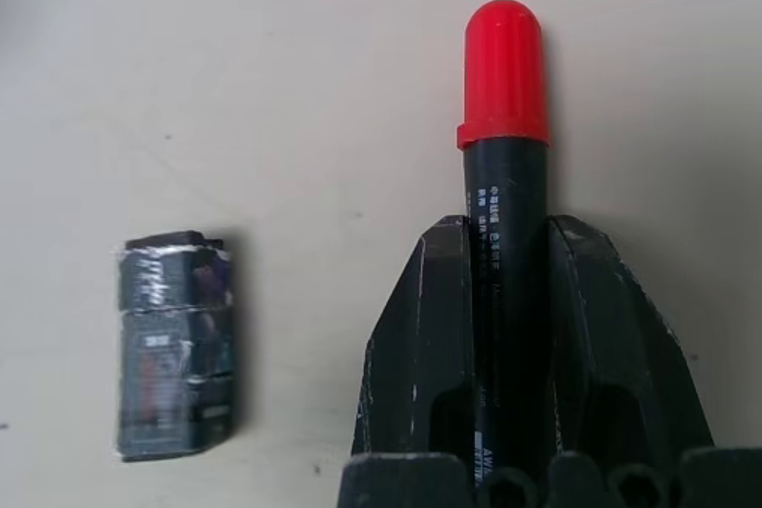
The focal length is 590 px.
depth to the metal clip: 0.113 m.
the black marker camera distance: 0.115 m.
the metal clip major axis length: 0.043 m.
